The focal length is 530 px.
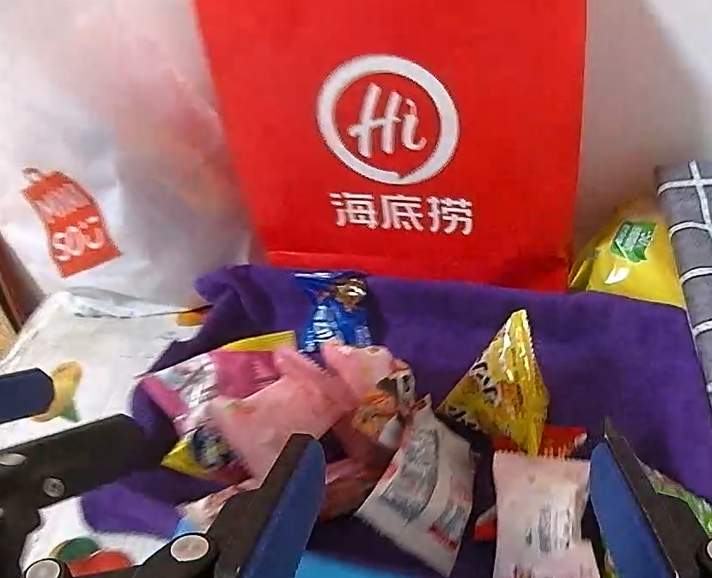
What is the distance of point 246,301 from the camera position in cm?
39.7

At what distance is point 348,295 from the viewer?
0.379 meters

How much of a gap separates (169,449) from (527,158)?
280 mm

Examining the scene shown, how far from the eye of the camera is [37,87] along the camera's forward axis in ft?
0.949

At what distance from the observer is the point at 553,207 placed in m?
0.304

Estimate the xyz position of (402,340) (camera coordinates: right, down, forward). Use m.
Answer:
(0.032, 0.036, 0.368)

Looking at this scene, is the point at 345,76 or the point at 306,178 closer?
the point at 345,76

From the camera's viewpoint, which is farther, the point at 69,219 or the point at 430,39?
the point at 69,219

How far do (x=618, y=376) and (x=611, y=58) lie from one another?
0.227 m

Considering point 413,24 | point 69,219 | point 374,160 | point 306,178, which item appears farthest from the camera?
point 69,219

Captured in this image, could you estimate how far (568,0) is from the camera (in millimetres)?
223

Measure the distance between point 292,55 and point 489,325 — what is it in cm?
21.9

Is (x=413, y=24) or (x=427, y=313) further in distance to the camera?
(x=427, y=313)

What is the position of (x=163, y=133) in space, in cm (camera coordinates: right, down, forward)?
(-14.4, -11.2, 35.8)

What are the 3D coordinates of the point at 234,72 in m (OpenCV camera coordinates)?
(-0.080, -0.133, 0.305)

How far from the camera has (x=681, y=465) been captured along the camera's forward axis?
0.752ft

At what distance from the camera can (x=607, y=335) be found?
31.8 centimetres

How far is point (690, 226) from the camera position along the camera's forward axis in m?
0.308

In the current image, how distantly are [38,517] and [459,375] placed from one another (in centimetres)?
27.5

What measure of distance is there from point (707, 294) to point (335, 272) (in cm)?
25.6

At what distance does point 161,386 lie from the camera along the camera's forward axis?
28.3 cm

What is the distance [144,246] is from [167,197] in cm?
4.3

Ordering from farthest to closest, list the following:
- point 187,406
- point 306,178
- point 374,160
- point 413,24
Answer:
1. point 306,178
2. point 374,160
3. point 187,406
4. point 413,24
